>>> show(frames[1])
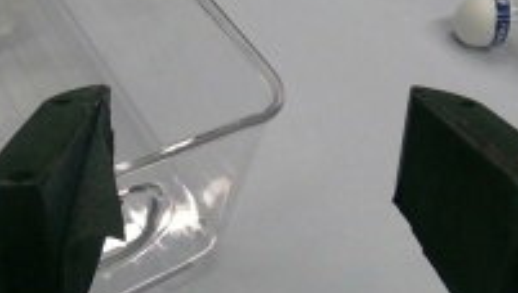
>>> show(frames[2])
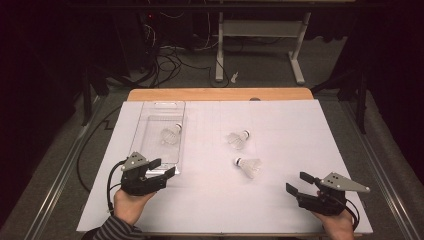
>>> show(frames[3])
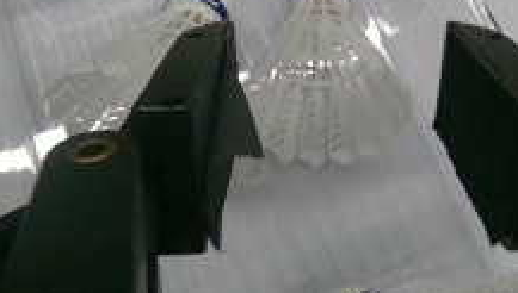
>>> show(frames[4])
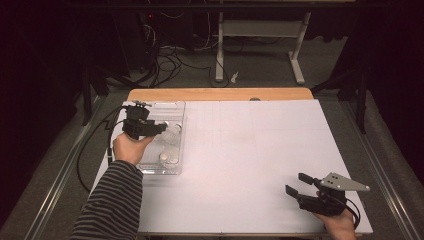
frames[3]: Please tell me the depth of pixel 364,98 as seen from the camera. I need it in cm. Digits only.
20.3
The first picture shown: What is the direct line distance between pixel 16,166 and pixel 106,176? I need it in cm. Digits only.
2.2
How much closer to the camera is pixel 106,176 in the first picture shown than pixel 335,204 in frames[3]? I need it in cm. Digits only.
10.9
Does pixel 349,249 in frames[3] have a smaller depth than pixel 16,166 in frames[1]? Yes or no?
No
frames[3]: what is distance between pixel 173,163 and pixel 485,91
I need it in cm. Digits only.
5.5
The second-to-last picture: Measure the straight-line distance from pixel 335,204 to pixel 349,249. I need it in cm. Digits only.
1.8
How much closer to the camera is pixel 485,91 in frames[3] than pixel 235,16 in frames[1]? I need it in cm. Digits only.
17.7
